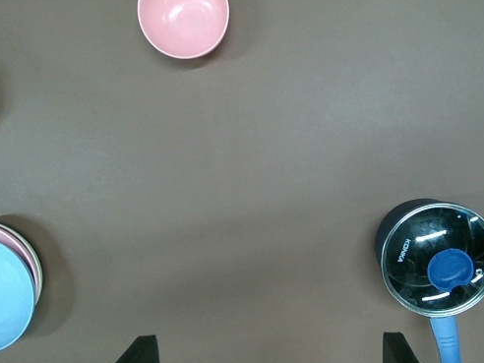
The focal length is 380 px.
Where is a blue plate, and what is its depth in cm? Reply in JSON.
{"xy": [6, 279], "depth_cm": 62.4}
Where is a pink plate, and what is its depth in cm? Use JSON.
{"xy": [183, 3], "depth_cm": 59.6}
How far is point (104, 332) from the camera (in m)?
0.678
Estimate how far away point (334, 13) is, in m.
0.598
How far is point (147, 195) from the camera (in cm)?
64.8
